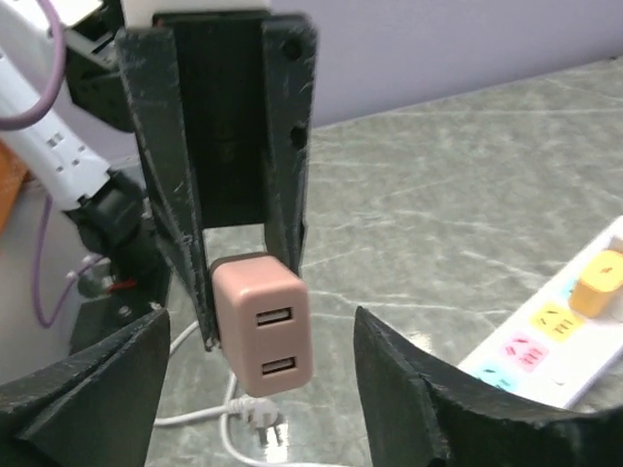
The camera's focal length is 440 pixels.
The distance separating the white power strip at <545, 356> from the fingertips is 0.33m.
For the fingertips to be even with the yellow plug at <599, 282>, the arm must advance 0.14m.
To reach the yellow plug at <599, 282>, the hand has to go right.
